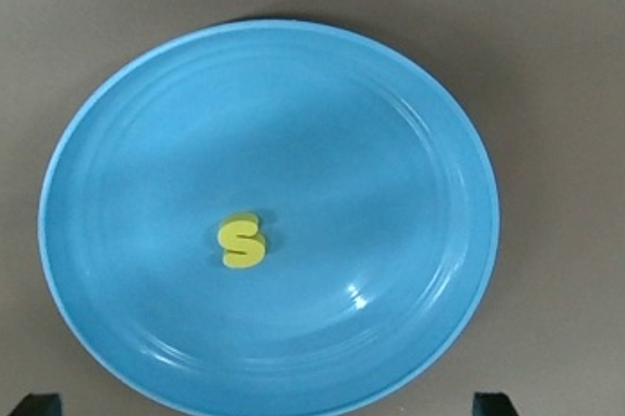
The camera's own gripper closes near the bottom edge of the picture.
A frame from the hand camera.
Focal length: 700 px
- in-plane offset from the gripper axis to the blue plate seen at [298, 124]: right by 0.003 meters, up by 0.059 meters
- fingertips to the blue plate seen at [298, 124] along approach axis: 0.139 meters
